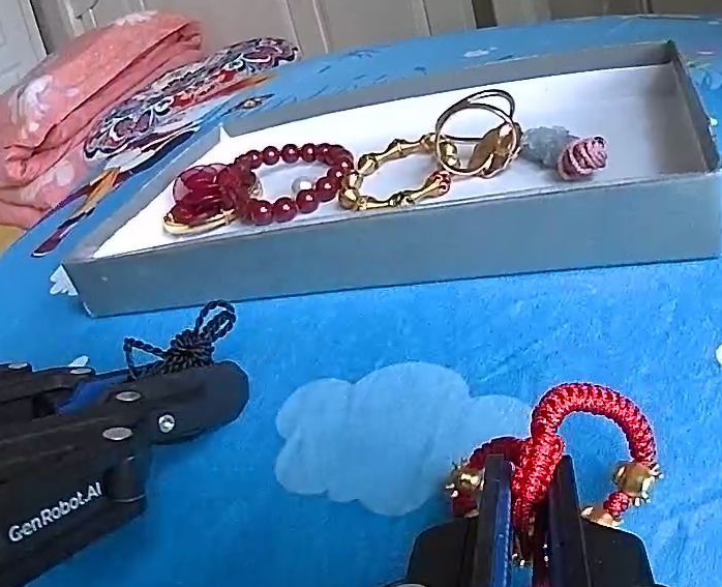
> What depth does the camera see the surface at <693, 335> at (metres)? No need to be exact. Answer in JSON.
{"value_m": 0.17}
> Find which of the surface at <207, 463> and the surface at <597, 4> lies farther from the camera. Answer in JSON.
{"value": "surface at <597, 4>"}
> camera to the surface at <600, 345> distance pls
I need it in metres. No need to be exact. Answer in JSON.
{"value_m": 0.18}
> Tell me how far into the scene the surface at <49, 336> sits, measured from the camera. I need it in metres. No need to be exact. Answer in JSON.
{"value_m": 0.32}
> How far is the surface at <494, 311> from me, looking through this camera (metres)? No need to be exact. Answer in JSON.
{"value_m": 0.21}
> What distance is there between the surface at <600, 345> and the surface at <597, 4> (metres)? No need to be exact. Answer in JSON.
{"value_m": 0.82}
